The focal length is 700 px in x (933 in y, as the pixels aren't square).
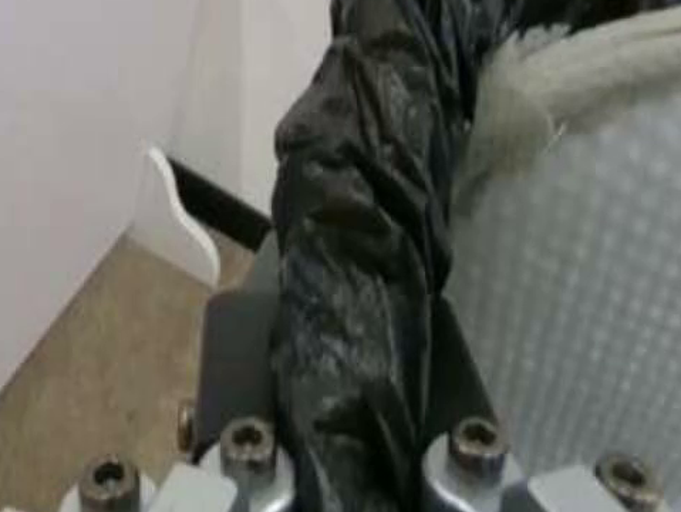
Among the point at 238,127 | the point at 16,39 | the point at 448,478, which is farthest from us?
the point at 238,127

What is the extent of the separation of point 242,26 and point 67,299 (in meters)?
0.373

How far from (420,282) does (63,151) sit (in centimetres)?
60.5

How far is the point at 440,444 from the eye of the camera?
0.096 metres

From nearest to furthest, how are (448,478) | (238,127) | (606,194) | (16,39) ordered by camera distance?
1. (448,478)
2. (606,194)
3. (16,39)
4. (238,127)

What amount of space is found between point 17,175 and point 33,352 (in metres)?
0.217

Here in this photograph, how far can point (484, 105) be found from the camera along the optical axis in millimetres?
115

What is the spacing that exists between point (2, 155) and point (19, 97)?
3.7 centimetres

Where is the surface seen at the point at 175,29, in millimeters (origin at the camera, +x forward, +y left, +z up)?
(858, 209, 214)

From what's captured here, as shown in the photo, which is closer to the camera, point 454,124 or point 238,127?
point 454,124

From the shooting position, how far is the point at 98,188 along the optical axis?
763 millimetres

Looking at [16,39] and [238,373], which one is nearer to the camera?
[238,373]

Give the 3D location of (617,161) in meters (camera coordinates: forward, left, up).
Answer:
(0.112, -0.042, 0.011)

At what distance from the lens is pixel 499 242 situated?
0.123m

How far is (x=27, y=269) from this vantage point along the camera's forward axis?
25.01 inches

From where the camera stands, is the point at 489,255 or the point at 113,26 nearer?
the point at 489,255

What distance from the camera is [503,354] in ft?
0.442

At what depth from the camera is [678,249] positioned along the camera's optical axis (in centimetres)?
12.1

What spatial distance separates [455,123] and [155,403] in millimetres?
702

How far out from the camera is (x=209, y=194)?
3.348 feet

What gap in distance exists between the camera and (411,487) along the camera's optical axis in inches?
3.75

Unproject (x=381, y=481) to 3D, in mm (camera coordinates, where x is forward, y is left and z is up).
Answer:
(93, -5, -23)

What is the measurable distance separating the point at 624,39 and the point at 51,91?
1.838ft
